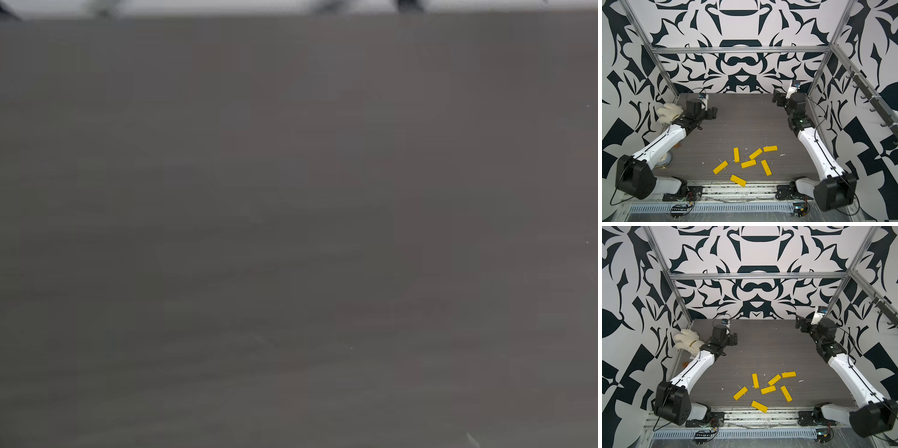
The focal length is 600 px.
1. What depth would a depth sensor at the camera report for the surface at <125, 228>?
41.2 cm.
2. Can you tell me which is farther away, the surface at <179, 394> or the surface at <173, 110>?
The surface at <173, 110>.
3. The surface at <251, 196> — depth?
41.0 cm.
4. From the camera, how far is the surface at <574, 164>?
38.0 cm.
